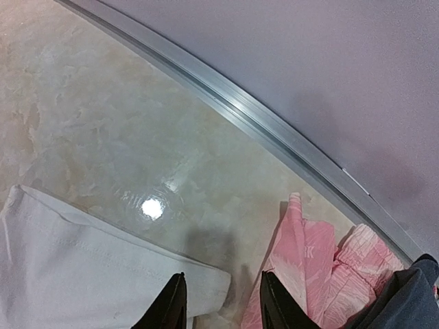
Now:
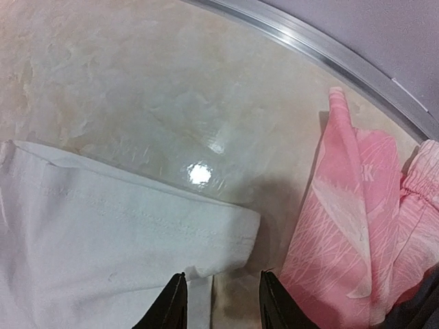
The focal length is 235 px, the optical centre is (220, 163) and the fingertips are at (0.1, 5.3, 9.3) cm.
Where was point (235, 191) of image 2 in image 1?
[214, 257]
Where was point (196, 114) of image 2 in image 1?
[189, 196]
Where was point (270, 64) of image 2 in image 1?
[249, 160]
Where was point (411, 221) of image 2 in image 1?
[339, 284]
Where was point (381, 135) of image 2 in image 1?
[323, 224]
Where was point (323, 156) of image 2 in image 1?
[279, 240]
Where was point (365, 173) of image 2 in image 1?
[308, 251]
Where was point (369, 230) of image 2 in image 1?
[306, 290]
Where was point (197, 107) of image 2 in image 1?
[190, 191]
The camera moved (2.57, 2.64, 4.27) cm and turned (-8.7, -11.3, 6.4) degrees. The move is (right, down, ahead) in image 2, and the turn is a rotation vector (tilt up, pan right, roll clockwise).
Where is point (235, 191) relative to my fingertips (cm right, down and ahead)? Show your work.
Same point in image 1: (214, 257)
Lens distortion: small
Corrected for the turn = (214, 257) rotated by (8.7, 11.3, -6.4) degrees = (268, 216)
Disparity in x = 268 - 235 = 33 px
Pixels from centre = 268 - 220 = 48 px
Depth = (focal length * move right - pixels from centre * move ahead) / disparity = (235 * 2.57 - 48 * 4.27) / 33 = (603.95 - 204.96) / 33 = 398.99 / 33 = 12.1 cm
Right of the camera = (x - centre x) * depth / focal length = (235 - 220) * 12.1 / 235 = 0.8 cm
Down from the camera = (y - centre y) * depth / focal length = (191 - 163) * 12.1 / 235 = 1.4 cm
From the fingertips = (right, down, depth) - fingertips = (0.8, 1.4, 12.1) - (0.1, 5.3, 9.3) = (0.7, -3.9, 2.8) cm
Would closing now pinch that exact spot? no
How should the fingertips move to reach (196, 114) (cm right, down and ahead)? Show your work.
Same point in image 1: (189, 196)
Lens distortion: small
Corrected for the turn = (189, 196) rotated by (8.7, 11.3, -6.4) degrees = (237, 161)
Disparity in y = 161 - 114 = 47 px
Pixels from centre = 161 - 163 = -2 px
Depth = (focal length * move down - pixels from centre * move ahead) / disparity = (235 * 2.64 - (-2) * 4.27) / 47 = (620.4 - (-8.54)) / 47 = 628.94 / 47 = 13.4 cm
Right of the camera = (x - centre x) * depth / focal length = (196 - 220) * 13.4 / 235 = -1.4 cm
Down from the camera = (y - centre y) * depth / focal length = (114 - 163) * 13.4 / 235 = -2.8 cm
From the fingertips = (right, down, depth) - fingertips = (-1.4, -2.8, 13.4) - (0.1, 5.3, 9.3) = (-1.5, -8.1, 4.1) cm
Would closing now pinch that exact spot? no
